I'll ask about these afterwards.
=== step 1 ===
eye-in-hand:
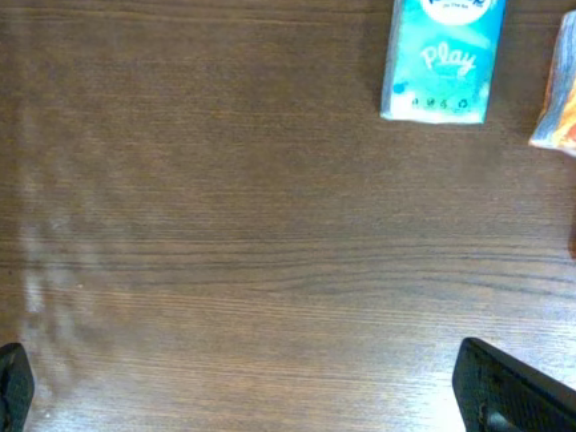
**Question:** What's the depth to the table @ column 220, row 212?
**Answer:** 282 mm

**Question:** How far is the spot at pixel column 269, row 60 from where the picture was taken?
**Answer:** 265 mm

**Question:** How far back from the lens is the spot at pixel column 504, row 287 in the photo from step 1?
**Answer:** 295 mm

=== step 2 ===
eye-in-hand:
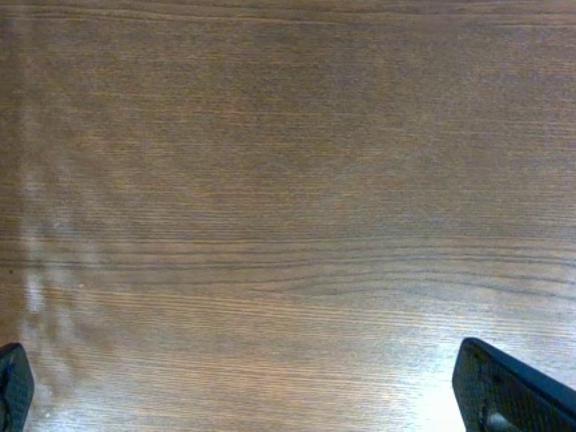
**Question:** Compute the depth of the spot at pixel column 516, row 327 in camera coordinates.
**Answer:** 299 mm

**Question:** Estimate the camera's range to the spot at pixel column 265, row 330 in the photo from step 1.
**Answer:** 298 mm

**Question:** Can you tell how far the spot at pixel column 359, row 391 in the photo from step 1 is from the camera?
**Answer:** 307 mm

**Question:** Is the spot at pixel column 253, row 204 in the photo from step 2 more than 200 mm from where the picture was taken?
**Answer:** Yes

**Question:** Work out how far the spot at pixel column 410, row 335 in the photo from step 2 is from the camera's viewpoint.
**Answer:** 300 mm

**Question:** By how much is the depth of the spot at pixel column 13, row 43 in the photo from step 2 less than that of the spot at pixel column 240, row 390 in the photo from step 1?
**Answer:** 47 mm

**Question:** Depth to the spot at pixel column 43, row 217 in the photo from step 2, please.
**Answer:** 281 mm

